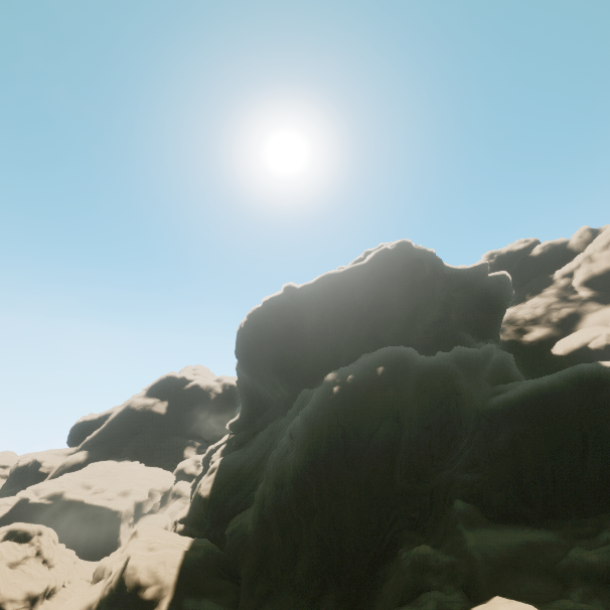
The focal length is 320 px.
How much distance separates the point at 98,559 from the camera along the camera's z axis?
5930 centimetres

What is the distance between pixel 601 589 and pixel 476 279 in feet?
155

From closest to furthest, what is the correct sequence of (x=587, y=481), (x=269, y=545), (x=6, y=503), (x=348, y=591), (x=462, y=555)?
(x=462, y=555) → (x=587, y=481) → (x=348, y=591) → (x=269, y=545) → (x=6, y=503)

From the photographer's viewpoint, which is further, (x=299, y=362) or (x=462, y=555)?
(x=299, y=362)

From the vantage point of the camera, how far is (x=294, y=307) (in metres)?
53.3

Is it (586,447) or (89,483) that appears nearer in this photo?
(586,447)

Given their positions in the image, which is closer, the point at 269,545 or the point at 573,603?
the point at 573,603

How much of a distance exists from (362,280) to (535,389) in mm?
28107

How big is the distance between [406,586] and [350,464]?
8769mm

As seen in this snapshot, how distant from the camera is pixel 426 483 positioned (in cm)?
2509

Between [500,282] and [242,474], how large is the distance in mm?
52331

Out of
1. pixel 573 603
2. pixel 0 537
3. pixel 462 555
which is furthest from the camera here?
pixel 0 537

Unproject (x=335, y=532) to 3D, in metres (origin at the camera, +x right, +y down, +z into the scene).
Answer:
(2.32, 17.10, 24.11)

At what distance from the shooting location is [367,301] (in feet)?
155

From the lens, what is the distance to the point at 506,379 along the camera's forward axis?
124 feet

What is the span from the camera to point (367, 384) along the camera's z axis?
27.4m

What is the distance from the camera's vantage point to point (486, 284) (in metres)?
56.4

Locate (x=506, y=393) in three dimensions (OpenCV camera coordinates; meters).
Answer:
(17.23, 7.57, 27.46)

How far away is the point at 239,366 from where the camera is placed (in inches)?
2330

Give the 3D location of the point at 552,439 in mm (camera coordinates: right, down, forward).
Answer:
(17904, 9772, 23309)

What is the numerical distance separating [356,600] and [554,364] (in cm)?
7543

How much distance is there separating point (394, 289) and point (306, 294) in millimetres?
14011

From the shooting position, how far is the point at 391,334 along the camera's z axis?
4590 cm
